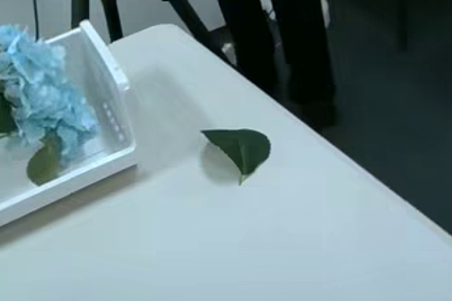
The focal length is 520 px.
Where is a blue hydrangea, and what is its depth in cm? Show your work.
Pixel: (37, 85)
Endpoints: (10, 25), (71, 157)
Size in the image = sqrt((71 - 10)**2 + (157 - 25)**2) = 145 px
Real size ~ 19.4 cm
Distance = focal length * real size / size in the image = 520 * 19.4 / 145 = 69.6 cm
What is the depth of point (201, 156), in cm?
65.9
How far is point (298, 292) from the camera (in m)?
0.459
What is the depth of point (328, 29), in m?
2.376
